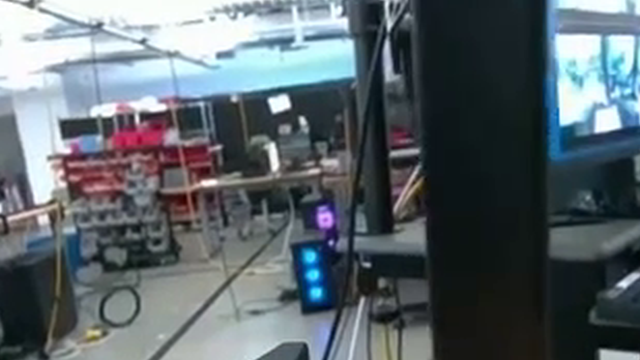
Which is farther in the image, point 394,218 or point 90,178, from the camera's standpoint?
point 90,178

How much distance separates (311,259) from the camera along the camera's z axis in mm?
4081

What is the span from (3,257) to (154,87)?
1.69 metres

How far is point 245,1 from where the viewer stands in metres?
5.20

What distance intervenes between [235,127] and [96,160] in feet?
3.40

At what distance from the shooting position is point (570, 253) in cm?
82.2

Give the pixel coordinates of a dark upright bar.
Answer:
(473, 249)

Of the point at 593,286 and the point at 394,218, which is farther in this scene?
the point at 394,218

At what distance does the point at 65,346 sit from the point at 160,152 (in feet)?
5.58

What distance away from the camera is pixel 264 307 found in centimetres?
444.1

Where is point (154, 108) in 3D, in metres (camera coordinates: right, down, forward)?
(-1.198, -0.510, 5.274)

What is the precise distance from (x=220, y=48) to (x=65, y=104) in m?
1.19

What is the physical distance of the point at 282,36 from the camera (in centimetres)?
523.5

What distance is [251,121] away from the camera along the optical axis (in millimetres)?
5221

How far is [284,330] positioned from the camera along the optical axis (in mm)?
3882

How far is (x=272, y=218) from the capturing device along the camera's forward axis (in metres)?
5.34

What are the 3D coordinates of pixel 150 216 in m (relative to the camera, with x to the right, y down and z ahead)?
(-1.254, 0.289, 5.280)
